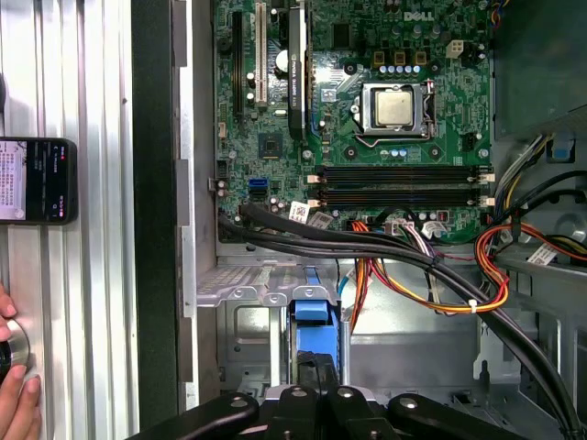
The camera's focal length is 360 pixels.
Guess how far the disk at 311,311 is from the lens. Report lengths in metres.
0.178m
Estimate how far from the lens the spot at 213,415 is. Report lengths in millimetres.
95mm
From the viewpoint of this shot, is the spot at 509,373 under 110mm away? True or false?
false
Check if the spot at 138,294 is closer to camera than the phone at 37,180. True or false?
true
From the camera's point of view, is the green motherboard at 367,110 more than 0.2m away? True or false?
true
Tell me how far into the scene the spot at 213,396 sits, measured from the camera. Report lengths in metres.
0.298m
